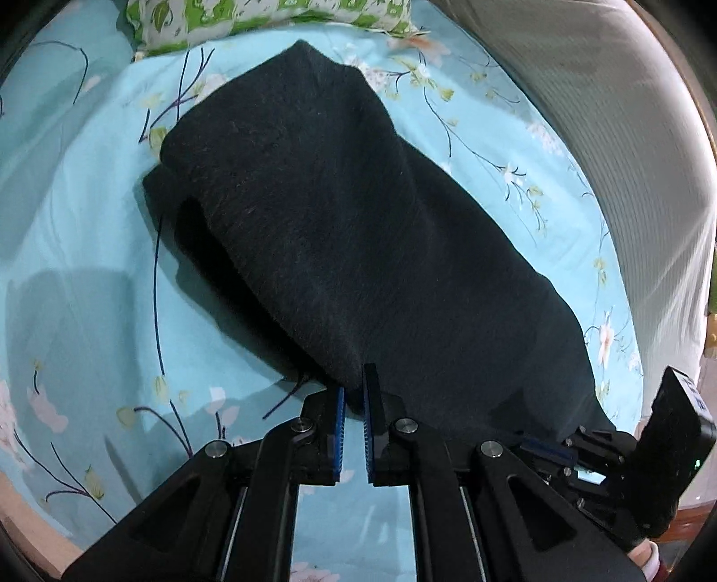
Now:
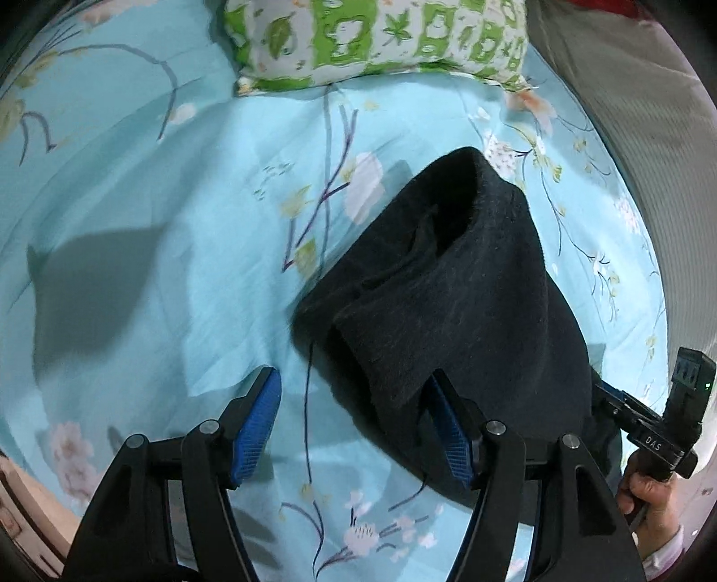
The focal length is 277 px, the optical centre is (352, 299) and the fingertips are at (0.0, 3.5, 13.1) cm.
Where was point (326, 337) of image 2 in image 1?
[178, 210]
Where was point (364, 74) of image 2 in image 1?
[236, 31]
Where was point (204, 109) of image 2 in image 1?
[106, 76]
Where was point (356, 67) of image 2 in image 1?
[224, 26]
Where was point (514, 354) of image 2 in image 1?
[378, 213]
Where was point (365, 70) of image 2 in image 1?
[234, 27]
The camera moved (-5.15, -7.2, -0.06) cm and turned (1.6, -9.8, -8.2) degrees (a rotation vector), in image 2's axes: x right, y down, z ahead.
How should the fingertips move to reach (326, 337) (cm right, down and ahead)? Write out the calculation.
Same point in image 1: (178, 210)
Lens distortion: too large to triangulate
Estimated depth ≈ 11.8 cm
Right of the camera = (x − centre x) × depth ÷ focal length = (326 − 352) × 11.8 ÷ 277 = -1.1 cm
Down from the camera = (y − centre y) × depth ÷ focal length = (337 − 299) × 11.8 ÷ 277 = 1.6 cm
Offset = (right, down, depth) − fingertips = (-1.1, 1.6, 11.8) − (0.0, 3.5, 13.1) = (-1.1, -1.9, -1.3) cm
Between the fingers? no
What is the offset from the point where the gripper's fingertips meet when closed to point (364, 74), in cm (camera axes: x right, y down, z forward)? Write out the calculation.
Same point in image 1: (236, 31)
Lens distortion: too large to triangulate
Estimated depth ≈ 15.6 cm
Right of the camera ≈ 0.9 cm
Down from the camera ≈ -16.9 cm
Offset = (right, down, depth) − fingertips = (0.9, -16.9, 15.6) − (0.0, 3.5, 13.1) = (0.9, -20.4, 2.5) cm
Between the fingers? no
